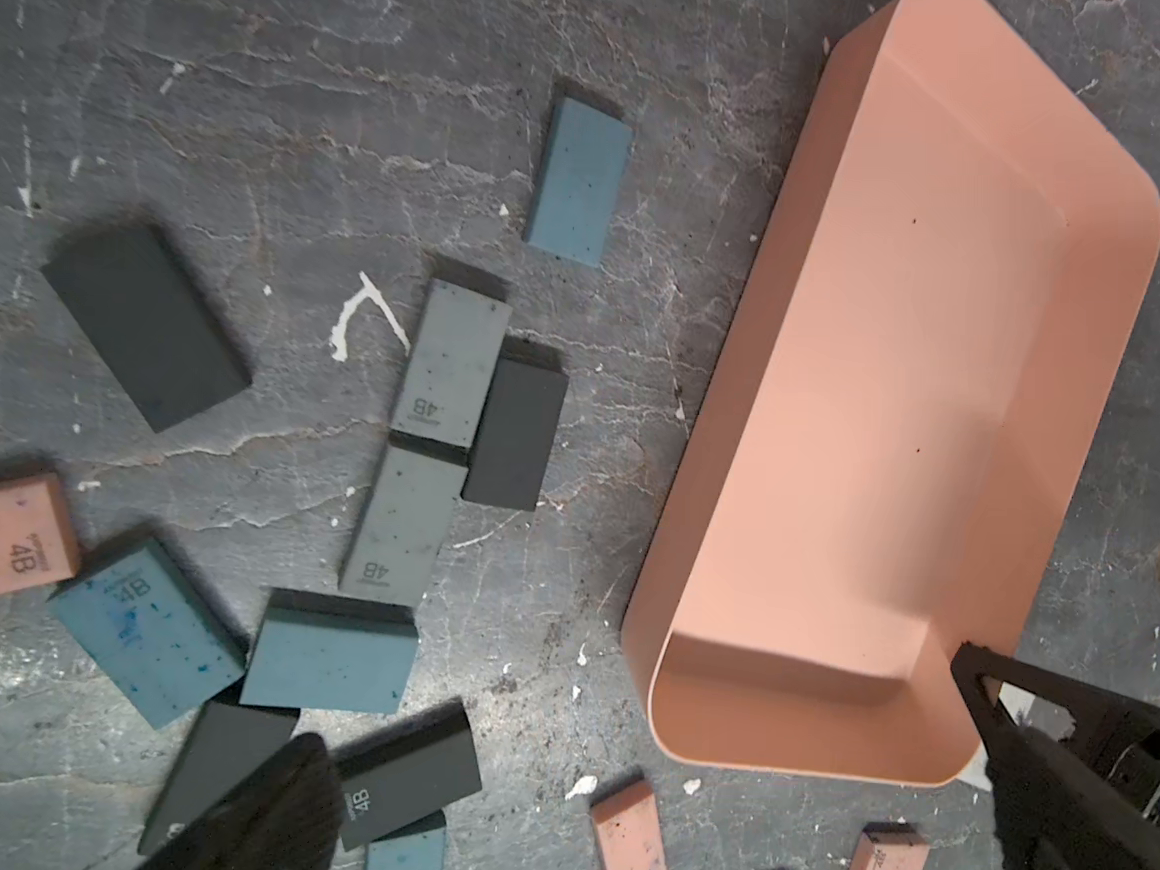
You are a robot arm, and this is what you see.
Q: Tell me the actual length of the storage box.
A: ~275 millimetres
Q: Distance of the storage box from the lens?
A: ~299 millimetres
